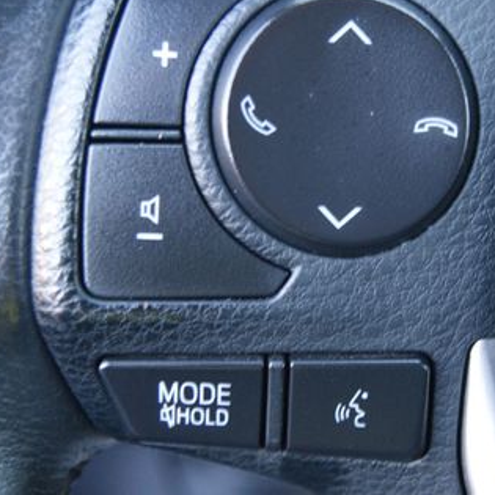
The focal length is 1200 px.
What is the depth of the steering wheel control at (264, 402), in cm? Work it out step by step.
Endpoints: (115, 406), (430, 406)
Real size: about 4.8 cm
Size in pixels = 430 - 115 = 315 px
Depth = focal length * real size / size in pixels = 1200 * 4.8 / 315 = 18.3 cm
